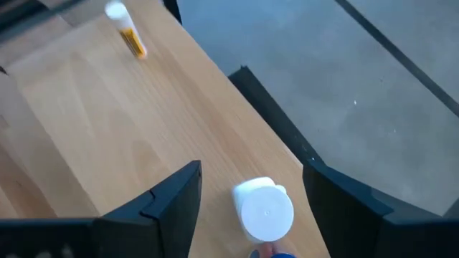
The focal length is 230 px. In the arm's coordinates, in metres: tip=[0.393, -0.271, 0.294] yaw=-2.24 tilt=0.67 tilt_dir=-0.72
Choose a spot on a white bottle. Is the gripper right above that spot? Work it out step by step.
White bottle: pixel (263, 205)
Spot straight below the gripper: (238, 188)
Offset right in the image ≈ 0.014 m
Offset up in the image ≈ -0.016 m
Image right, in the arm's axes = (cos(yaw), sin(yaw)) = (cos(-2.24), sin(-2.24)) = (-0.620, -0.784)
Image up, in the arm's axes = (-sin(yaw), cos(yaw)) = (0.784, -0.620)
Move = offset right × image right + offset up × image up = 0.014 × (-0.620, -0.784) + (-0.016) × (0.784, -0.620) = (-0.021, -0.001) m
New position = tip + move = (0.393, -0.271) + (-0.021, -0.001) = (0.372, -0.272) m
Length of the move = √((-0.021)² + (-0.001)²) = 0.021 m
Lined up (within 0.02 m)? 0.021 ≥ 0.02, so no
